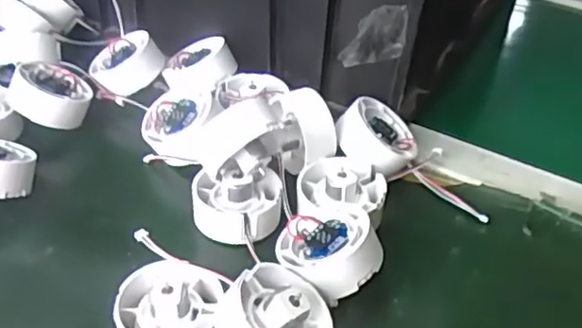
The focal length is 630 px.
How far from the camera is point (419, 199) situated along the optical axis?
41.9 centimetres

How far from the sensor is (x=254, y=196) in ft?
1.289

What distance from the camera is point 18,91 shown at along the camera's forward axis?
0.437 m

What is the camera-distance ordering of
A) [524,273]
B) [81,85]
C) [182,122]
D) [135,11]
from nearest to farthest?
[524,273] < [182,122] < [81,85] < [135,11]

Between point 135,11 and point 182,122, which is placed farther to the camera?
point 135,11

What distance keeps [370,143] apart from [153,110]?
0.498 feet

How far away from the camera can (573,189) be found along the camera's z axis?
0.435 metres

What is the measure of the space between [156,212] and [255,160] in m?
0.089

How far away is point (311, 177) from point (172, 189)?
3.89 inches

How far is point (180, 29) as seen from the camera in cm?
52.9

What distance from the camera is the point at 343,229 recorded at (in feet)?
1.150

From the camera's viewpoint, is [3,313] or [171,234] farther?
[171,234]

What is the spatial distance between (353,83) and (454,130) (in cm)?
39.4

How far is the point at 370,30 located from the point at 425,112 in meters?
0.353

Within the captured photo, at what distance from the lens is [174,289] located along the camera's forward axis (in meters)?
0.314

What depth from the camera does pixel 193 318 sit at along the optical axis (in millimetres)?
321

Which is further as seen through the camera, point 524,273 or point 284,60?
point 284,60

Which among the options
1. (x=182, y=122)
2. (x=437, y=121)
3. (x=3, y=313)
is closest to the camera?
(x=3, y=313)

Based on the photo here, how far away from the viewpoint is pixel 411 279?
372 millimetres

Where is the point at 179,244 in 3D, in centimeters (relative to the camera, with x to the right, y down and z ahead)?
(-7.2, 5.2, 40.6)

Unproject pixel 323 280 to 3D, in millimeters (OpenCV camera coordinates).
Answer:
(17, 61, 331)

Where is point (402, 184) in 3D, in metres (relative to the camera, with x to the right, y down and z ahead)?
(0.075, 0.014, 0.429)

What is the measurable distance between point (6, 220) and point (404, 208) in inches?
10.06
